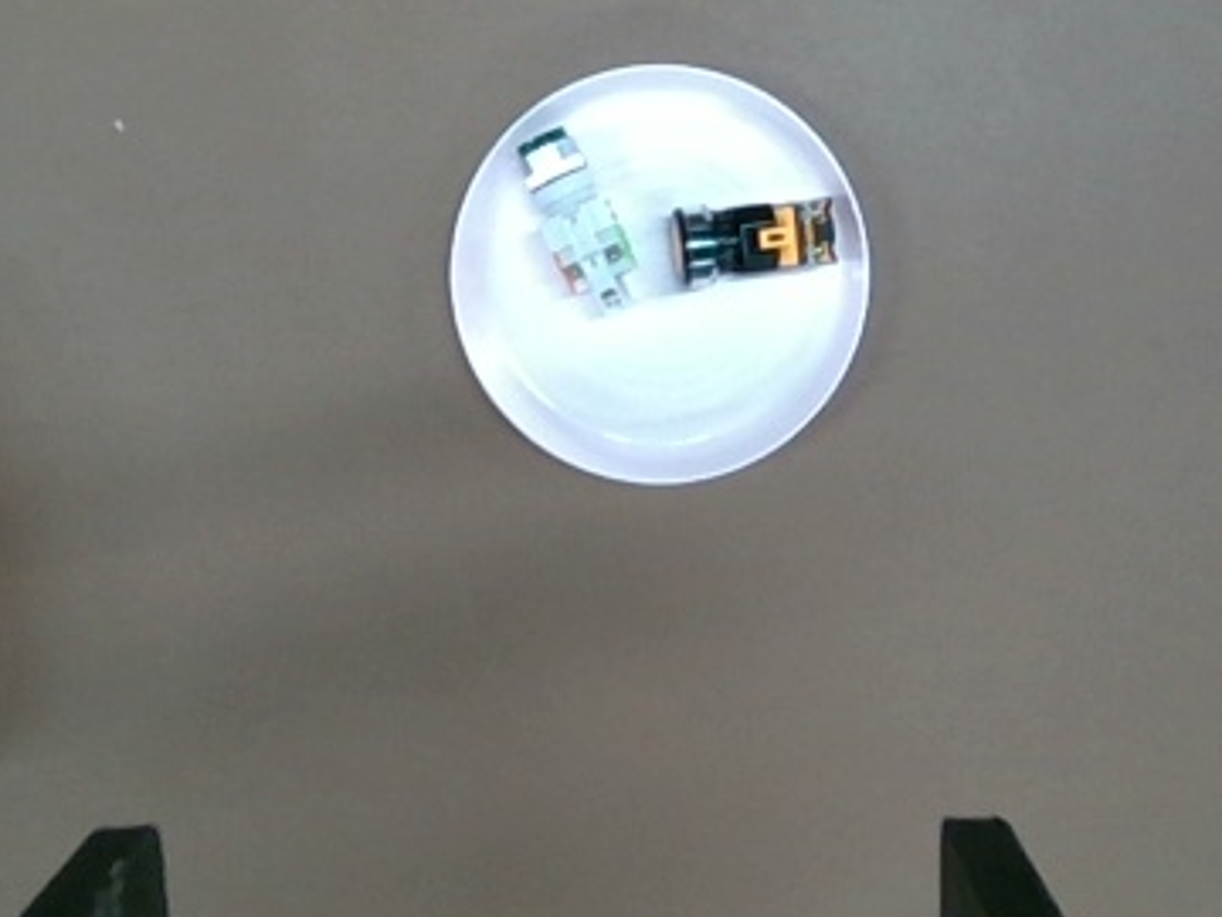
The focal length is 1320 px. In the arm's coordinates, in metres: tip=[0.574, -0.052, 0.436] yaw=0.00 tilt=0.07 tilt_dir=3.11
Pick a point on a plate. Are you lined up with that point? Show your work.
Plate: at (687, 382)
Spot straight below the gripper: (675, 389)
Offset right in the image ≈ 0.006 m
Offset up in the image ≈ 0.003 m
Image right, in the arm's axes = (cos(yaw), sin(yaw)) = (cos(0.00), sin(0.00)) = (1.000, 0.000)
Image up, in the arm's axes = (-sin(yaw), cos(yaw)) = (0.000, 1.000)
Move = offset right × image right + offset up × image up = 0.006 × (1.000, 0.000) + 0.003 × (0.000, 1.000) = (0.006, 0.003) m
New position = tip + move = (0.574, -0.052) + (0.006, 0.003) = (0.580, -0.049) m
Length of the move = √(0.006² + 0.003²) = 0.007 m
Lined up (within 0.02 m)? 0.007 < 0.02, so yes
